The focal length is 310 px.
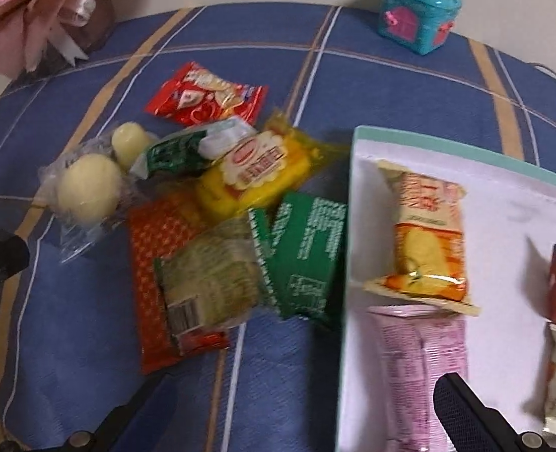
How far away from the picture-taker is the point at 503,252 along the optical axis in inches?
7.22

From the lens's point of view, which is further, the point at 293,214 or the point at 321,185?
the point at 321,185

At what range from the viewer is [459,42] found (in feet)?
1.052

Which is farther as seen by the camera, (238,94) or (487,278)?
(238,94)

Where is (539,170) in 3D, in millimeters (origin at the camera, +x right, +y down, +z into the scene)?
(212, -59, 187)

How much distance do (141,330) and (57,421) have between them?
11.1 centimetres

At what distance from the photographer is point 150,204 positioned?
0.212m

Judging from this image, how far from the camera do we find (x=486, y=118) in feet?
0.800

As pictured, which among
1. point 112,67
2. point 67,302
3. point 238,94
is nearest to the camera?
point 67,302

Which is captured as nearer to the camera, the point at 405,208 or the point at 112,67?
the point at 405,208

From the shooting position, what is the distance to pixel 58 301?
193mm

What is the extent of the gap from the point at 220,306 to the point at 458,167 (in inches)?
7.84

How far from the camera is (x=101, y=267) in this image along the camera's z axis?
0.662ft

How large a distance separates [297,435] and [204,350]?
2.85 inches

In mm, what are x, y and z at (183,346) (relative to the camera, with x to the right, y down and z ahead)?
(-54, 65, 156)

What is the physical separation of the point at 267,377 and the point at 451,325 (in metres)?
0.108

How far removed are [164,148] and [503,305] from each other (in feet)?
0.817

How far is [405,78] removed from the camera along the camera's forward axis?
0.269 meters

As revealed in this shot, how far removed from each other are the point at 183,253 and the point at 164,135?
13.9cm

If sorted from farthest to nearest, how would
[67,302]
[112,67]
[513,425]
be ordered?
[112,67] > [67,302] > [513,425]

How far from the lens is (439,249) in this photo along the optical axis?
147 mm

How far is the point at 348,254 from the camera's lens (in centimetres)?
16.1

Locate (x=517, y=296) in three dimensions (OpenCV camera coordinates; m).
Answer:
(0.171, 0.043, 0.168)
